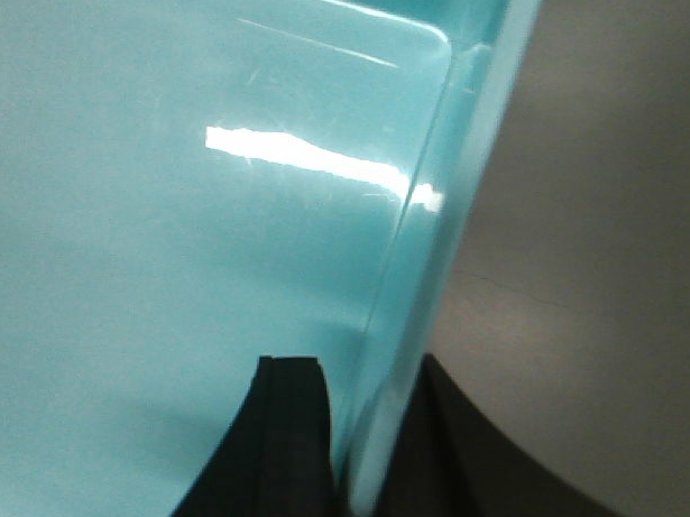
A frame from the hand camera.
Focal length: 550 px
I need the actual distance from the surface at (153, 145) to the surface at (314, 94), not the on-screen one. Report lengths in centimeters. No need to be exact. 6 cm
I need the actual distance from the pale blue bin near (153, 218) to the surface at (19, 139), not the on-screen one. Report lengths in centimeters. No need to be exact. 6 cm
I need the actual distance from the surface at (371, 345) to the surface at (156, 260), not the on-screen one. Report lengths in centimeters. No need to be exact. 8 cm
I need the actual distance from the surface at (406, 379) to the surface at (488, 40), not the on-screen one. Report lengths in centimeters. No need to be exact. 10 cm
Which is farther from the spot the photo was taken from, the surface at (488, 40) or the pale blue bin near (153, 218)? the pale blue bin near (153, 218)
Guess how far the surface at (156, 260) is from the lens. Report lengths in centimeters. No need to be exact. 18 cm
